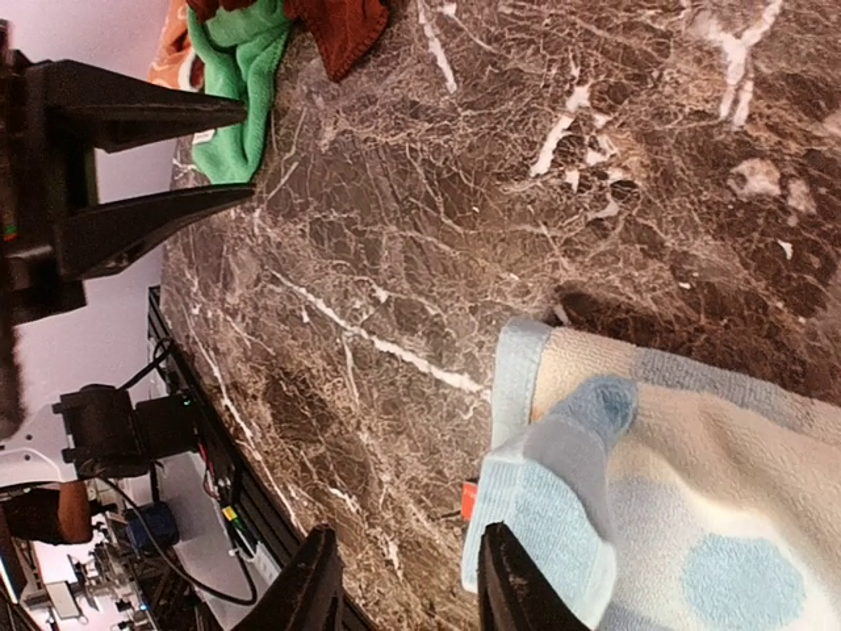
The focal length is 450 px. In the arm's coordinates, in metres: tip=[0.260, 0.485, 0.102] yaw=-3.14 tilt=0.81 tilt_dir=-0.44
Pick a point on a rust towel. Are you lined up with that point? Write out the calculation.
Rust towel: pixel (346, 26)
Spot straight below the gripper: (572, 432)
Gap right in the image ≈ -0.113 m
Gap up in the image ≈ 0.185 m
Image right, in the arm's axes = (cos(yaw), sin(yaw)) = (cos(-3.14), sin(-3.14)) = (-1.000, -0.002)
Image up, in the arm's axes = (-sin(yaw), cos(yaw)) = (0.002, -1.000)
Move = gap right × image right + gap up × image up = -0.113 × (-1.000, -0.002) + 0.185 × (0.002, -1.000) = (0.113, -0.185) m
Goal = tip + move = (0.260, 0.485) + (0.113, -0.185) = (0.373, 0.300) m
Length of the move = √(0.113² + (-0.185)²) = 0.217 m
Lined up (within 0.02 m)? 0.217 ≥ 0.02, so no
